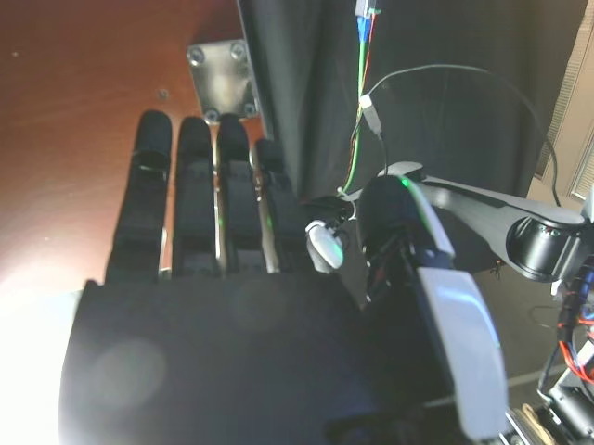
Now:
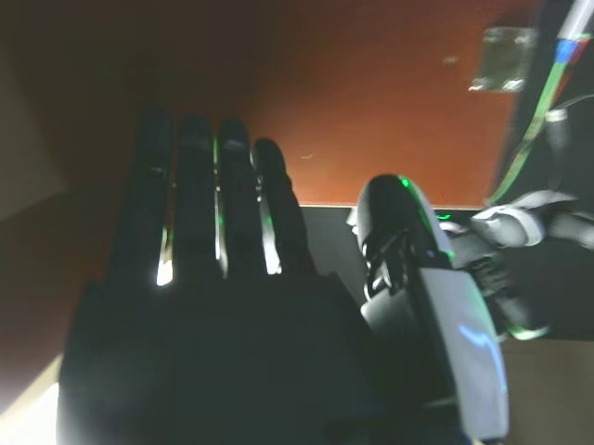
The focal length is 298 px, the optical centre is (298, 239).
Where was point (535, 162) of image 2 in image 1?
[392, 131]
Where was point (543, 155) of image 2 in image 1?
[397, 122]
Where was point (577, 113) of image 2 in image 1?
[416, 77]
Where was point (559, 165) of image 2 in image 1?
[413, 128]
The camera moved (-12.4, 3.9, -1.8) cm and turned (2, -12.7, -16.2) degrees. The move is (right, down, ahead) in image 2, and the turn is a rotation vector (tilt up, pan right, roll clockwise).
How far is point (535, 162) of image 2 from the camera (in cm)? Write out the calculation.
Match in image 1: (392, 131)
Lens distortion: too large to triangulate
Estimated depth ~ 71.8 cm
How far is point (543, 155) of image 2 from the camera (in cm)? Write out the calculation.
Match in image 1: (397, 122)
Lens distortion: too large to triangulate
Estimated depth ~ 71.4 cm
